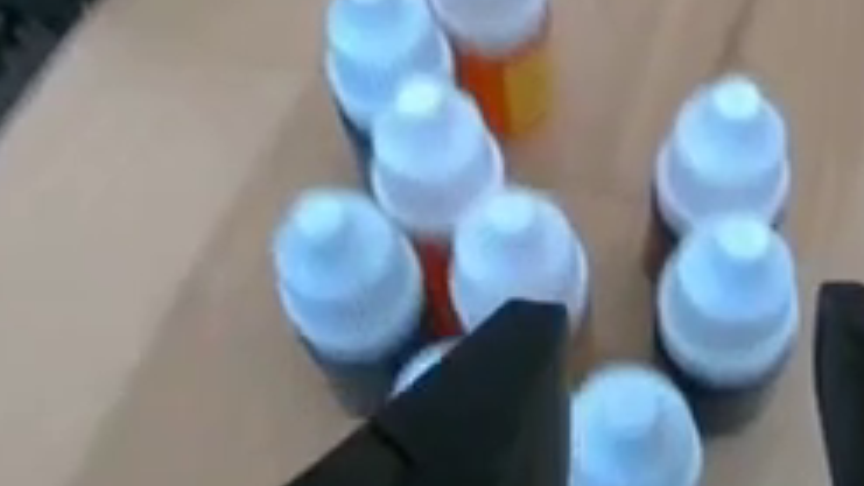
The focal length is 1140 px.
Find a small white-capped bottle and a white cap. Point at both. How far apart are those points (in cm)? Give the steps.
Small white-capped bottle: at (638, 445), depth ≈ 12.4 cm
White cap: at (351, 281), depth ≈ 13.6 cm
Offset across the image ≈ 3.8 cm
Depth offset = 13.6 - 12.4 = 1.2 cm
Total distance = √(offset across the image² + depth offset²) = √(3.8² + 1.2²) = 4.0 cm
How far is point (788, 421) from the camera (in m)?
0.166
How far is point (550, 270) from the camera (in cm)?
13.7
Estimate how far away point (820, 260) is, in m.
0.180
